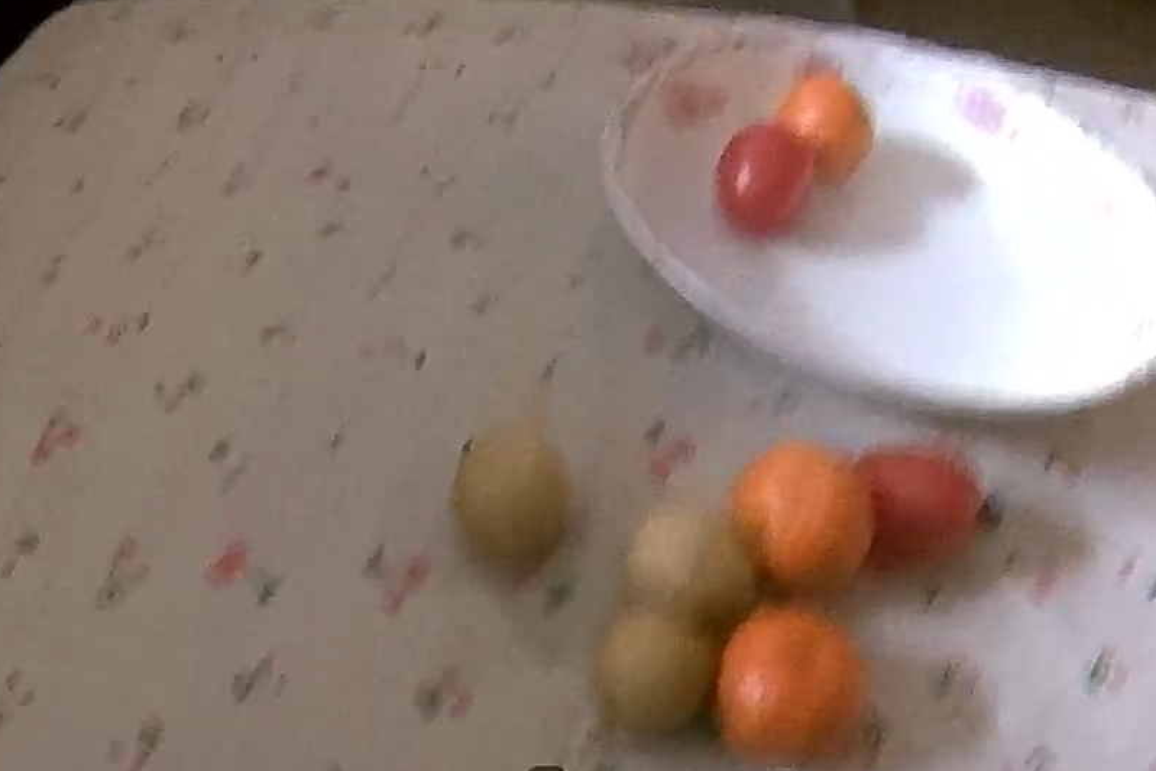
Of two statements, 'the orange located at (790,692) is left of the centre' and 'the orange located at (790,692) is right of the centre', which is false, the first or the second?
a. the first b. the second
a.
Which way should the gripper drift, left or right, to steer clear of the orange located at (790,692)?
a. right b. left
b.
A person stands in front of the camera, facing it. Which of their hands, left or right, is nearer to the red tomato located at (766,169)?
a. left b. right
a.
